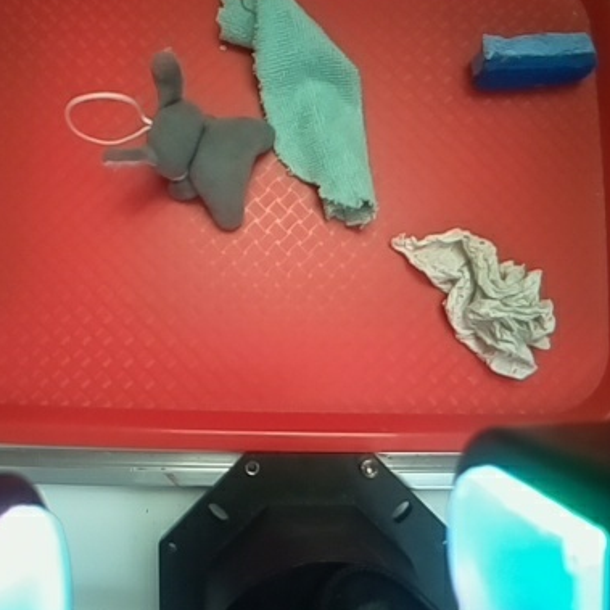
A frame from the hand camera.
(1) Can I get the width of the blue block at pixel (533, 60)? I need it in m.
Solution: 0.030 meters.
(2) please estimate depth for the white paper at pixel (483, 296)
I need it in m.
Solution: 0.274 meters.
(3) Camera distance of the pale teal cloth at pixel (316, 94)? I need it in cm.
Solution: 29.0 centimeters.
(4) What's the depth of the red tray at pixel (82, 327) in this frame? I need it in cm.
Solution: 29.1 centimeters.
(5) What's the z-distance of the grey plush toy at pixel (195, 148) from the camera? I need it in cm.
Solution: 26.9 centimeters.
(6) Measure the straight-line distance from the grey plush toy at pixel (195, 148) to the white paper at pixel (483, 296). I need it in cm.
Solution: 16.7 centimeters.
